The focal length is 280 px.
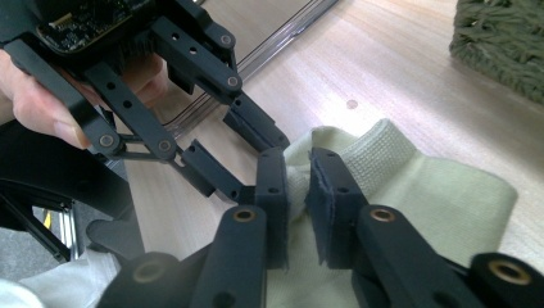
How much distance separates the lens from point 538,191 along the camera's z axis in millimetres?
102

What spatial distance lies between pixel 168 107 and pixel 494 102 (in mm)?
203

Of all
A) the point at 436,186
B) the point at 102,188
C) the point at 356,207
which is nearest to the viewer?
the point at 356,207

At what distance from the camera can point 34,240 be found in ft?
4.014

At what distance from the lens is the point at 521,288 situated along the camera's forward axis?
0.155 feet

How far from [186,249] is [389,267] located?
132mm

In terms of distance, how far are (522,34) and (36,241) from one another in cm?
163.9

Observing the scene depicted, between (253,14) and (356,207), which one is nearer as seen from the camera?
(356,207)

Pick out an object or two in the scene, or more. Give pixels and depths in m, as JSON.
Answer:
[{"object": "sock", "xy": [411, 193], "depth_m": 0.102}]

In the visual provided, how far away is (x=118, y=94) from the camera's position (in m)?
0.115

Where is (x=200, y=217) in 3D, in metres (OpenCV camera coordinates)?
(-0.041, 0.037, 0.163)

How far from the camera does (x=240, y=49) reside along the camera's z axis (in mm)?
212

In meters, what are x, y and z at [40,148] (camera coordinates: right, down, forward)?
(-0.273, -0.007, 0.327)

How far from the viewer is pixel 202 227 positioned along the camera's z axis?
159mm

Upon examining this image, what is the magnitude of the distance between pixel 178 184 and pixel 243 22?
0.140 metres

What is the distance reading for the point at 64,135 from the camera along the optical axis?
11.0 centimetres

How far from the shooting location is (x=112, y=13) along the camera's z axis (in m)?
0.117
